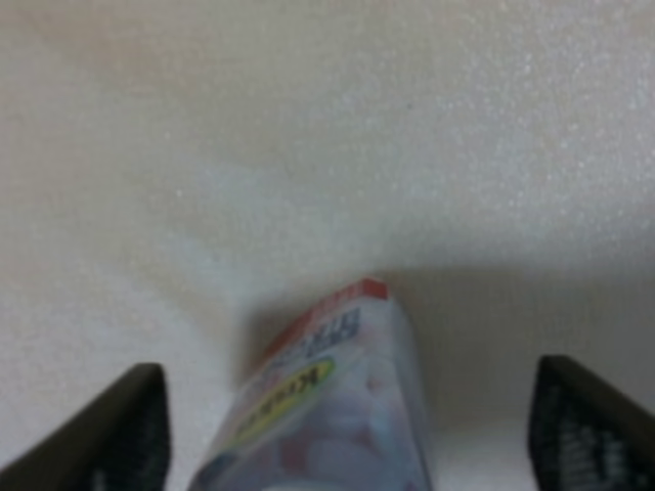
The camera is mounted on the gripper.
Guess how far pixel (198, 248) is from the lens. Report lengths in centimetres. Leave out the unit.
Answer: 14.6
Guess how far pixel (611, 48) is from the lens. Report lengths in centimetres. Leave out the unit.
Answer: 13.0
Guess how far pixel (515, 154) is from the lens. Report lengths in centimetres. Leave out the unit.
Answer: 13.6
